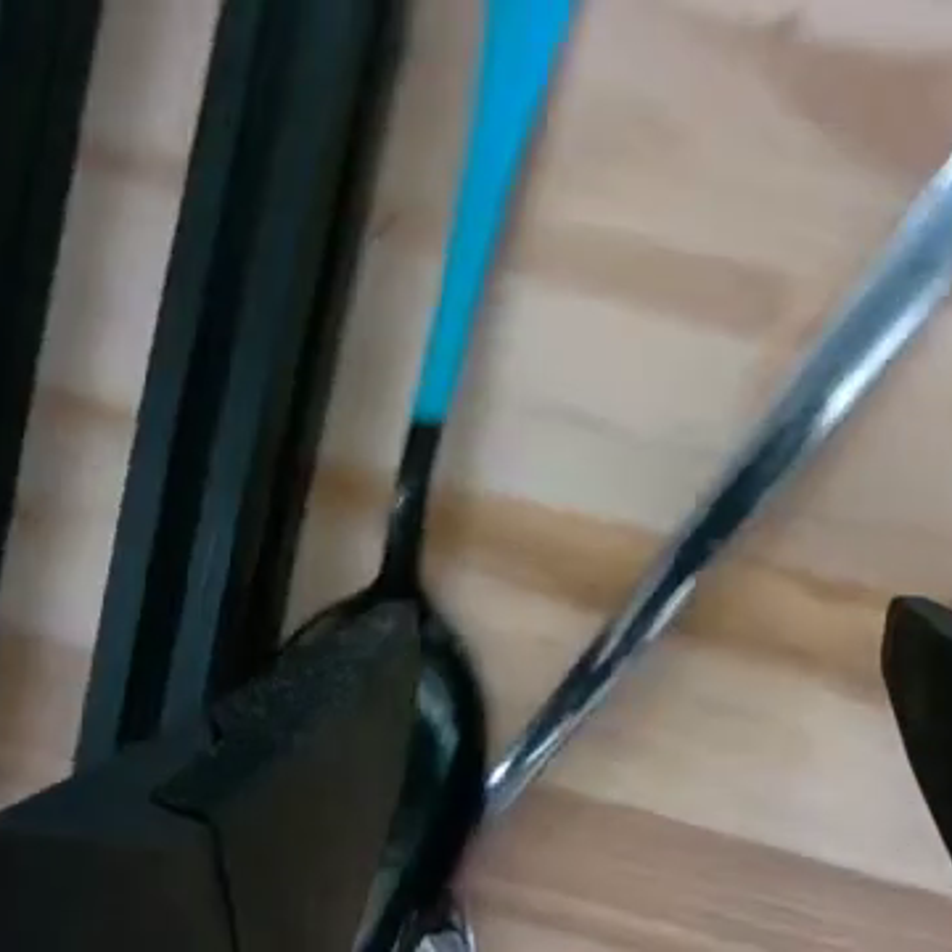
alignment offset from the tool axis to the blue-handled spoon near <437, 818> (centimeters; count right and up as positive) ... (-3.1, -3.5)
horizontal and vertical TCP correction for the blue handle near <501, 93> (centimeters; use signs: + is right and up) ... (-2.2, 6.7)
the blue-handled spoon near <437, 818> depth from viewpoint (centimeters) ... 12.8
